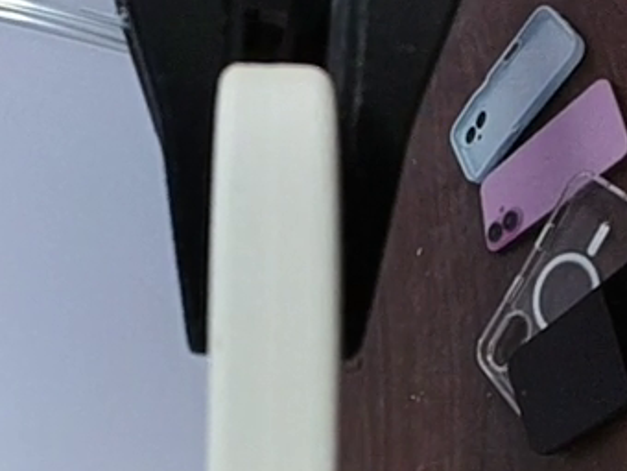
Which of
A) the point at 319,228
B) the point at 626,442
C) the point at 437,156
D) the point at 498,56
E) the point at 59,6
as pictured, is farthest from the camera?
the point at 59,6

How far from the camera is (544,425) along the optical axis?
0.340m

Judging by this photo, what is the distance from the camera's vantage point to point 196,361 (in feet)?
2.082

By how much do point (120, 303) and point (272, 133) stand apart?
0.613 m

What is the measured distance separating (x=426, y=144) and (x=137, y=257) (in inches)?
13.11

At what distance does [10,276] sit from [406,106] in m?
0.612

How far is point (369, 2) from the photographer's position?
0.254ft

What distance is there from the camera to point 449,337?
1.603 feet

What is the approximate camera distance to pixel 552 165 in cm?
41.7

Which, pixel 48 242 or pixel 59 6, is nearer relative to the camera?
pixel 48 242

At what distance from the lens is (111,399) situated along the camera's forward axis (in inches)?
22.61

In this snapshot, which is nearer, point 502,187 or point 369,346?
point 502,187

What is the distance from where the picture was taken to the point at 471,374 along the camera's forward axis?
445 mm

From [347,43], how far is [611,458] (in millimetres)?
307

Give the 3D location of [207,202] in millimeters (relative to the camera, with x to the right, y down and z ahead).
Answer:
(-13, -4, 77)

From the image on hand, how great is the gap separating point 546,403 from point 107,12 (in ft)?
2.474

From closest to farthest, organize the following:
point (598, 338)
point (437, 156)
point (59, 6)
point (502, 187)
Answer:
point (598, 338)
point (502, 187)
point (437, 156)
point (59, 6)

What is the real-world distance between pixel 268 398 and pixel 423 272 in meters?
0.513

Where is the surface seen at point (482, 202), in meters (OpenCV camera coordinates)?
(0.139, -0.029, 0.501)

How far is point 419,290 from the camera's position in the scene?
1.816 ft

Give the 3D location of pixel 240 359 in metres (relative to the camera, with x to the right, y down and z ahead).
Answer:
(-0.006, 0.011, 0.054)

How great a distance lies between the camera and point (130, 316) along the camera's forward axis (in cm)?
63.0

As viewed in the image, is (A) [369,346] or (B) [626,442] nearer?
(B) [626,442]
